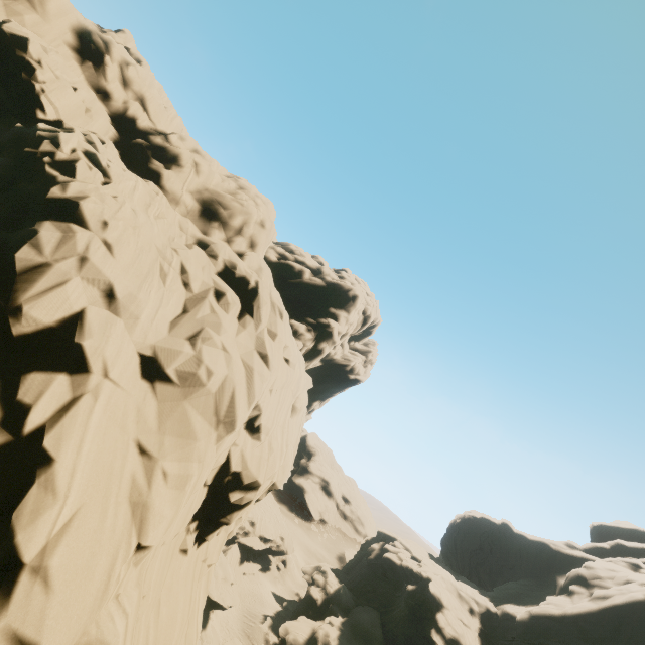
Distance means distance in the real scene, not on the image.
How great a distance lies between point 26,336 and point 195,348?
560 cm

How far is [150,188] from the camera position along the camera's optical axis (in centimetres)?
2012

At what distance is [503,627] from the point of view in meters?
40.0

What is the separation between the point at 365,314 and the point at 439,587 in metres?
36.5

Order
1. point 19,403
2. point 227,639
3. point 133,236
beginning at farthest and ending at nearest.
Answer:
1. point 227,639
2. point 133,236
3. point 19,403

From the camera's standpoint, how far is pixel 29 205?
41.2 ft

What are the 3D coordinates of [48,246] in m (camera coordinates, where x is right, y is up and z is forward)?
(-9.67, 2.69, 11.40)

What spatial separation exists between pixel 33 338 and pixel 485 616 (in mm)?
58343

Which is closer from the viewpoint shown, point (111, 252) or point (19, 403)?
point (19, 403)

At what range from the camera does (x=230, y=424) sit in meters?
13.7

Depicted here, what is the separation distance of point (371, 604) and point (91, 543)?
52986mm

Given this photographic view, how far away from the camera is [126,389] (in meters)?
11.7

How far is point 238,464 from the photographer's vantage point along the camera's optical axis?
16.2 metres

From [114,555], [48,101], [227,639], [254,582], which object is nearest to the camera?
[114,555]

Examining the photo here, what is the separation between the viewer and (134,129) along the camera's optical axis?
2423cm

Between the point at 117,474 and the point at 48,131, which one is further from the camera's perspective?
the point at 48,131

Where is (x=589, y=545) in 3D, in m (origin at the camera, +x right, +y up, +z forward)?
(42.39, -35.50, 51.28)

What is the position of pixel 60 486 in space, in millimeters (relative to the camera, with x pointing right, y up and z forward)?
(-7007, -4388, 8641)

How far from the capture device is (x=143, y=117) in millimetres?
25297

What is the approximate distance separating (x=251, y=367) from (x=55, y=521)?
9.05 metres

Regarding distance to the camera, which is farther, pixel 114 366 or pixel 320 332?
pixel 320 332

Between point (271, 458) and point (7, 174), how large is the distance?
17.5 meters

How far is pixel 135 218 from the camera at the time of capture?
15.6 meters
